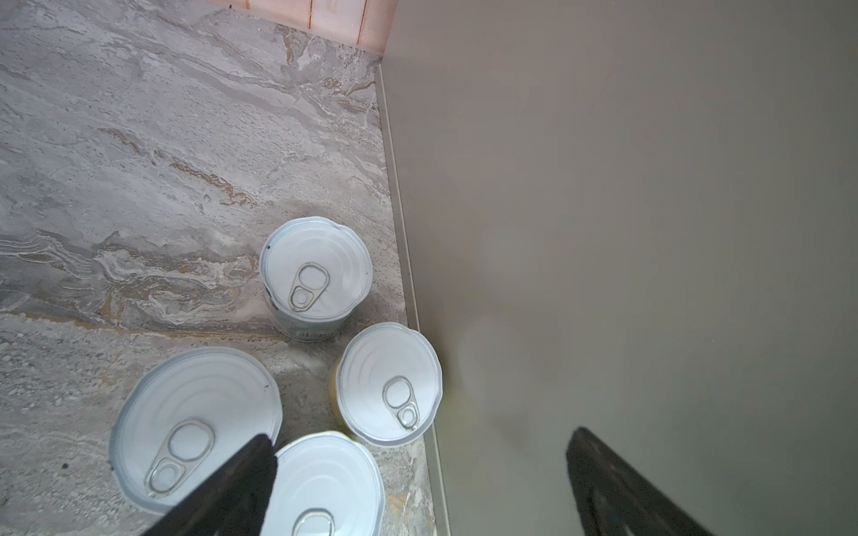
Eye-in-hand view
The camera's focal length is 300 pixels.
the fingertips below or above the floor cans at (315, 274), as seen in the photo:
below
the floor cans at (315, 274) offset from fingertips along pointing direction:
127 mm
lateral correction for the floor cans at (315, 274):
left
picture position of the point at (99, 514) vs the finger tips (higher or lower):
lower
